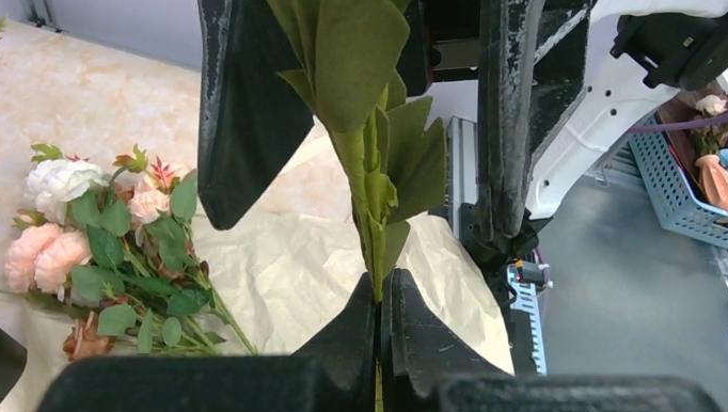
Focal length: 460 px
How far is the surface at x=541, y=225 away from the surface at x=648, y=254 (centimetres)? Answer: Approximately 35.8 cm.
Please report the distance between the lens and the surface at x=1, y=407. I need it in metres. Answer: It's roughly 0.357 m from the lens.
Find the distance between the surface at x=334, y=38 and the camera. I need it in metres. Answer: Its depth is about 0.071 m.
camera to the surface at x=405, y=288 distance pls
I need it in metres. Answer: That's 0.122 m.
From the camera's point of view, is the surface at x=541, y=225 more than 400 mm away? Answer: Yep.
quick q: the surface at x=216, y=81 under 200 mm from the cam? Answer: Yep.
